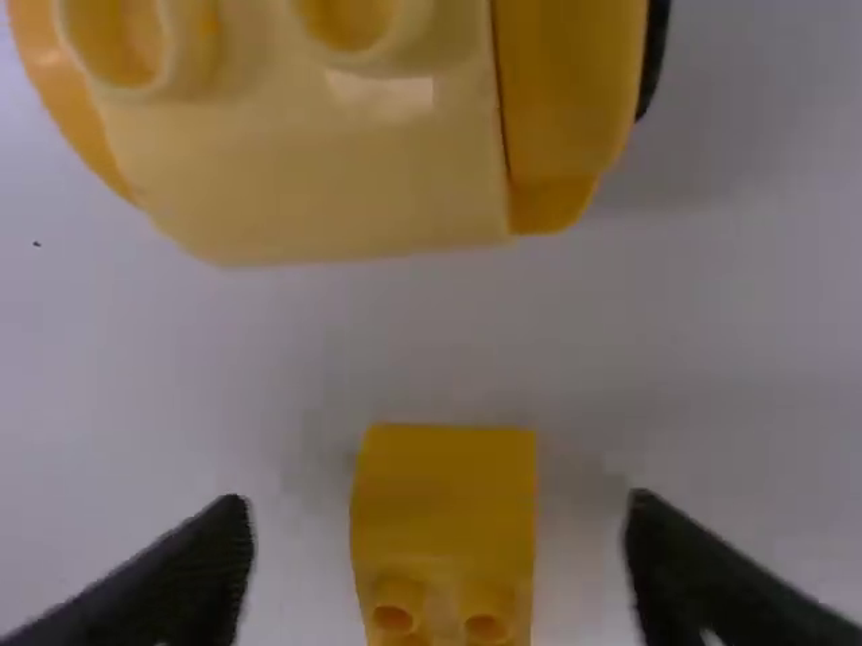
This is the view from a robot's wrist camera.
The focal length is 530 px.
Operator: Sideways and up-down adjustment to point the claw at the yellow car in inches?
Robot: left 0.4 inches and up 2.6 inches
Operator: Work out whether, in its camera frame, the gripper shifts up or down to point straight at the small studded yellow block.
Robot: up
